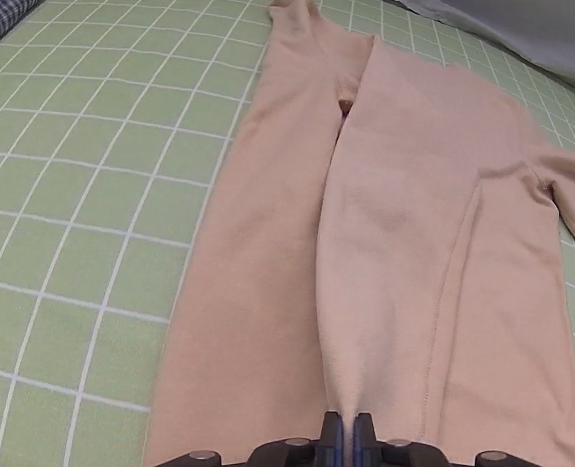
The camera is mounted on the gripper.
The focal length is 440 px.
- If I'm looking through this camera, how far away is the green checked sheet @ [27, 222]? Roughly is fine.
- 0.23 metres
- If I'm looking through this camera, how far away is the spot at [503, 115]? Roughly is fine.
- 0.41 metres
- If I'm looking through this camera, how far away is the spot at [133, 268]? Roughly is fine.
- 0.23 metres
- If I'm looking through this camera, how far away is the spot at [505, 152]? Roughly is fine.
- 0.36 metres
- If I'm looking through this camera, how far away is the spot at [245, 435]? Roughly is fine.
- 0.18 metres
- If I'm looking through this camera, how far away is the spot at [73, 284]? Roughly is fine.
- 0.22 metres
